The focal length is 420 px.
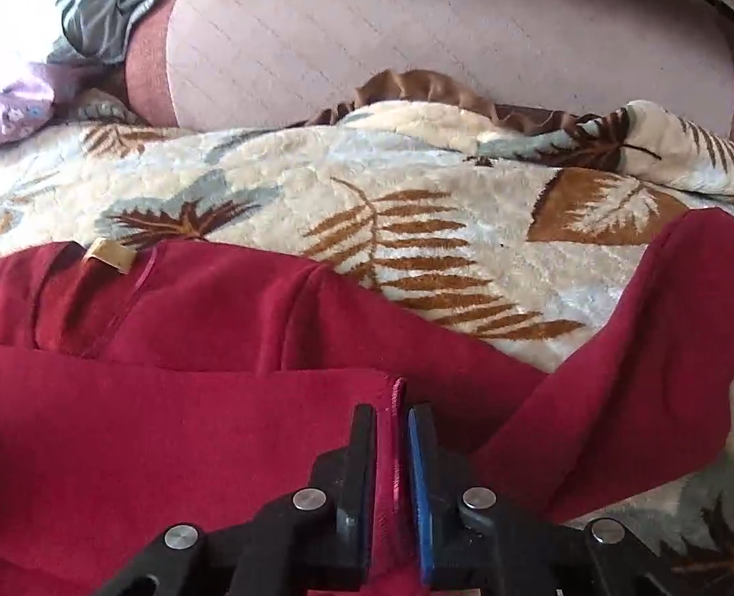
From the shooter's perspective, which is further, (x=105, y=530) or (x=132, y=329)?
(x=132, y=329)

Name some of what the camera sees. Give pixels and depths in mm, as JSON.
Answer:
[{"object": "pink quilted sheet", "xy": [415, 36], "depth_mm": 327}, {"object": "sleeve", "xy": [650, 325], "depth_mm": 166}, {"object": "red garment", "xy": [111, 427], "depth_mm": 159}]

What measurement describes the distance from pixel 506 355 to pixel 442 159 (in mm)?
189

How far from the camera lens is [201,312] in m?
0.20

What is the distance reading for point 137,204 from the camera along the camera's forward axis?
0.983ft

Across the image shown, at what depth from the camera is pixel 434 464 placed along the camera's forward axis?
8.8 centimetres

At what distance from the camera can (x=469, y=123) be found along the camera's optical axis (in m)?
0.33

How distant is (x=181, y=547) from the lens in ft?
0.20

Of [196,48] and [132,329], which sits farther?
[196,48]

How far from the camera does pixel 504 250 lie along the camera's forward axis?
0.808 ft

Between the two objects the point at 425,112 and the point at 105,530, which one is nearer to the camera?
the point at 105,530

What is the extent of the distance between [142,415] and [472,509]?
15.3cm

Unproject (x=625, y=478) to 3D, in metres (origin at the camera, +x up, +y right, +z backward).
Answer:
(-0.073, 0.105, -0.134)

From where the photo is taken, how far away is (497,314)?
0.695 feet

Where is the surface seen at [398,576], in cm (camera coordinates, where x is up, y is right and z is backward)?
(-8.6, 0.9, -10.8)

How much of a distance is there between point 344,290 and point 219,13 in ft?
1.17

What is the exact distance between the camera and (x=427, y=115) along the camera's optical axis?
333 mm

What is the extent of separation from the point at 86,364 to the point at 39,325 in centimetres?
6.8
